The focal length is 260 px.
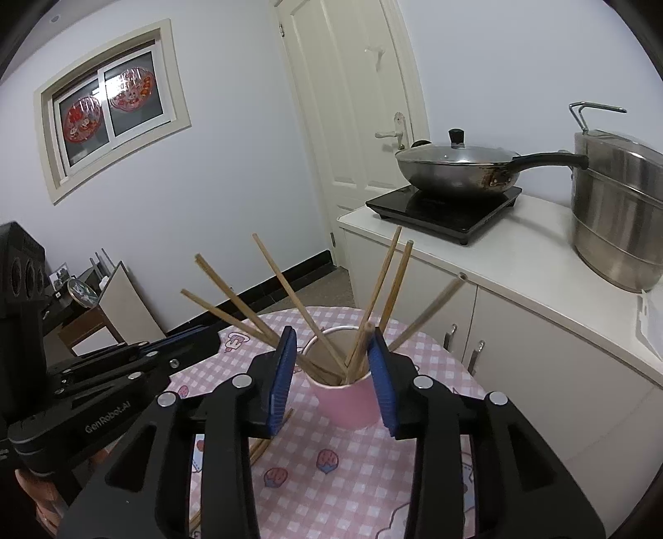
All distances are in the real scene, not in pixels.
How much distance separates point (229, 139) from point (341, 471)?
1.607m

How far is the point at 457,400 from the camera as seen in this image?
0.068 metres

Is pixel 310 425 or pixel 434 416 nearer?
pixel 434 416

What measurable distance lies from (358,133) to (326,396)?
46.71 inches

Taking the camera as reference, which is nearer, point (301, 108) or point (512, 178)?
point (512, 178)

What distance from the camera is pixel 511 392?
1.149ft

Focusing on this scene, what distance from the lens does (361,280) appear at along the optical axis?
0.680 meters

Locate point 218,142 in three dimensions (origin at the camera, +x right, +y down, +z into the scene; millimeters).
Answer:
(-660, -757, 1287)

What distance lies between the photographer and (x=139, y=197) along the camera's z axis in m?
1.149

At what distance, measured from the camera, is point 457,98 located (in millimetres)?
614

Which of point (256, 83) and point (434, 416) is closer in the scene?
point (434, 416)

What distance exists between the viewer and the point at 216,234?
1488 mm

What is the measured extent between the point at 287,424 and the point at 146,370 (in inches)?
9.66

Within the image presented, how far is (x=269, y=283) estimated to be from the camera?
1792mm

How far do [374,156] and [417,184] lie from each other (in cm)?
66.1

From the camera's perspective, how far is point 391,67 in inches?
28.97

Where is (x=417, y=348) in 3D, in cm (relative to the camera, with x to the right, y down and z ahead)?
(12.6, 11.4, 34.6)

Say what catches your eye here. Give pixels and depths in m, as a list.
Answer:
- pink cup (352,400): 0.221 m
- pink checked tablecloth (331,476): 0.215 m
